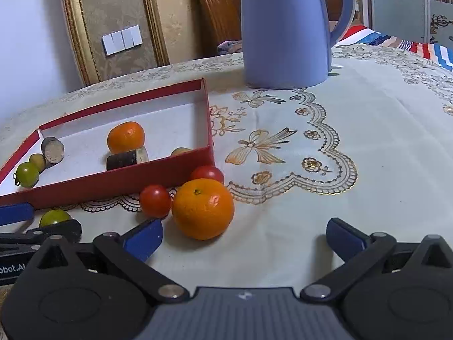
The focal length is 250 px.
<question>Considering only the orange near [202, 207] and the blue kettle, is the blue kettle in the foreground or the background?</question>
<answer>The background</answer>
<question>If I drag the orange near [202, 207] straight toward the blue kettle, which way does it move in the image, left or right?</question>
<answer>Right</answer>
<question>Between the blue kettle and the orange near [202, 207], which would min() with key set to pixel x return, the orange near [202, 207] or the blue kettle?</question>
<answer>The orange</answer>
